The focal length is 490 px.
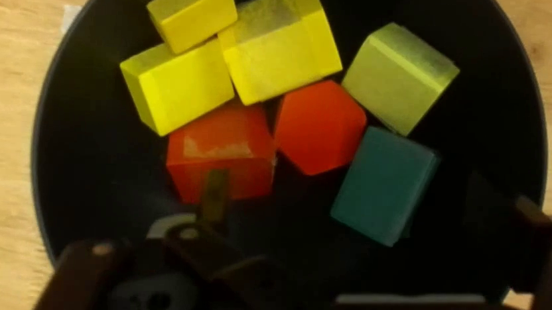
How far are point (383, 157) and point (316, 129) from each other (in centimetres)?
2.9

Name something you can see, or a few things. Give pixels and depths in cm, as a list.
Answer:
- six-sided red block (320, 128): 19.6 cm
- small yellow block (193, 14): 16.9 cm
- large yellow block (279, 42): 18.1 cm
- scuffed red block (223, 138): 18.8 cm
- pale yellow block (399, 80): 18.8 cm
- dark green block (385, 186): 19.5 cm

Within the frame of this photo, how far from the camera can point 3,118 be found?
0.698 feet

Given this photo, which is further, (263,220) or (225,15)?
(263,220)

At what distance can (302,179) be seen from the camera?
0.736ft

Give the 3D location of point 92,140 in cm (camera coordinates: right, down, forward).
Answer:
(-6.8, -0.5, 18.0)

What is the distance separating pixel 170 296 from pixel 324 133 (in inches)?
4.03

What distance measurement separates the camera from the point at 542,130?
0.565 feet

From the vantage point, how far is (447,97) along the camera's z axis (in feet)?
0.663

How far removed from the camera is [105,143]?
18.7 cm

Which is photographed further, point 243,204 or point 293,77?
point 243,204

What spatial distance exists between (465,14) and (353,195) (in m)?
0.080

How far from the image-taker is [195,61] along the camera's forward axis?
0.592ft

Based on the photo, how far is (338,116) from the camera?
19.6 centimetres

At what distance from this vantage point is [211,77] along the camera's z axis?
0.610 feet

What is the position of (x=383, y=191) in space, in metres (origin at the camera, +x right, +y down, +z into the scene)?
(0.043, 0.014, 0.195)

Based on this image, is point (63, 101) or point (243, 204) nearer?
point (63, 101)

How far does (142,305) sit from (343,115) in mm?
114
